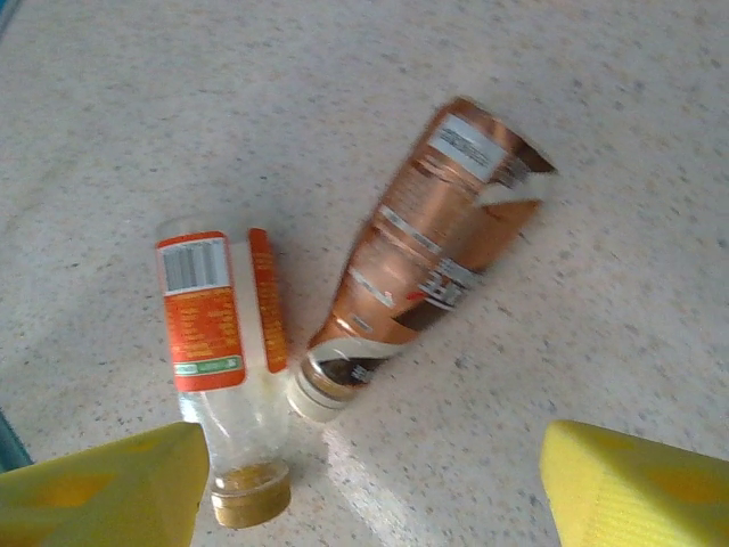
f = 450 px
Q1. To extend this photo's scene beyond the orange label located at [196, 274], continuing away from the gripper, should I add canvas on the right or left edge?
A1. Left

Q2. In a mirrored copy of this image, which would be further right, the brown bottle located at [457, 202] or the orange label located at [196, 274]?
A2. The orange label

